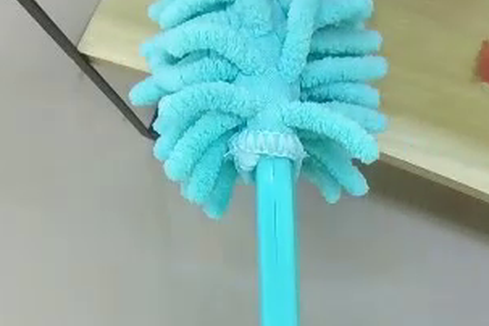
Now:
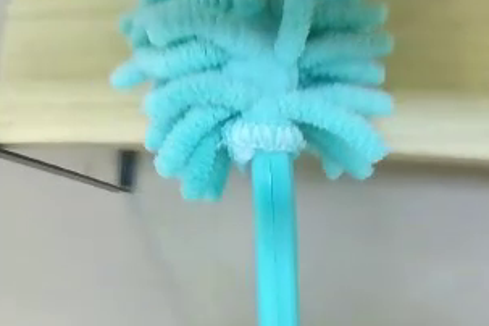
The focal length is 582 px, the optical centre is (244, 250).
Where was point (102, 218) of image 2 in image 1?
[125, 154]
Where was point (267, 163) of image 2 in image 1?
moved
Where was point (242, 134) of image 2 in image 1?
moved
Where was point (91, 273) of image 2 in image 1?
[101, 194]
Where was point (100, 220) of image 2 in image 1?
[123, 155]
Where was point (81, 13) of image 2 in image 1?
out of view
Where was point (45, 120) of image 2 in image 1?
[124, 50]
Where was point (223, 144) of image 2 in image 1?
moved
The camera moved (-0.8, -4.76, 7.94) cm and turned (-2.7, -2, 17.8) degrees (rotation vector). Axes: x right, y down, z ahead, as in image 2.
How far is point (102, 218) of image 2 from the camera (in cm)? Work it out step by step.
Match in image 1: (125, 154)
Lens distortion: small
Corrected for the turn = (125, 154) rotated by (2.7, 2, -17.8) degrees = (117, 165)
Parallax in y = 165 − 218 = -53 px
Pixels from centre = 165 − 250 = -85 px
Depth = (focal length × move down − pixels from centre × move ahead) / parallax = (582 × (-4.76) − (-85) × 7.94) / (-53) = (-2770.32 − (-674.9)) / (-53) = -2095.42 / (-53) = 39.5 cm
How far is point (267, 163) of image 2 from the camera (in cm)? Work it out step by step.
Match in image 1: it moved, so can't triangulate
Estimated depth ≈ 13.2 cm
